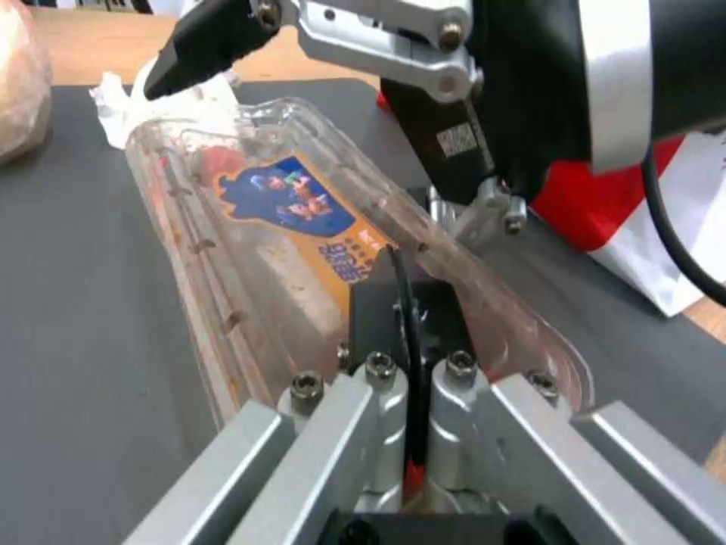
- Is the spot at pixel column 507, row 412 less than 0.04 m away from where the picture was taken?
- no
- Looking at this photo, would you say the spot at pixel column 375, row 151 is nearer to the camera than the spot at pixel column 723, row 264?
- no
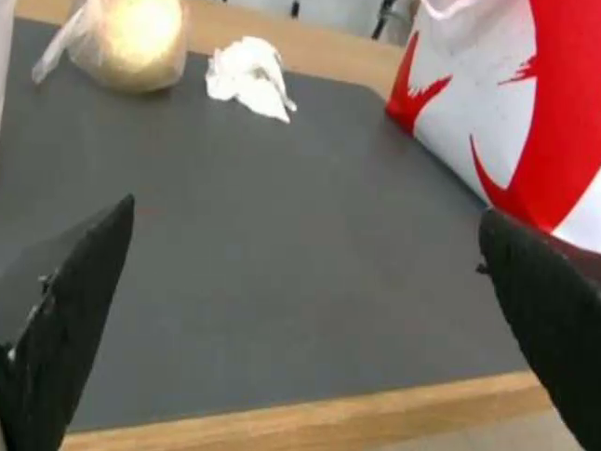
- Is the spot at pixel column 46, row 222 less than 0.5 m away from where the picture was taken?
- yes
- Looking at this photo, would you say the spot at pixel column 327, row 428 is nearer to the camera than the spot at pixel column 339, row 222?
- yes
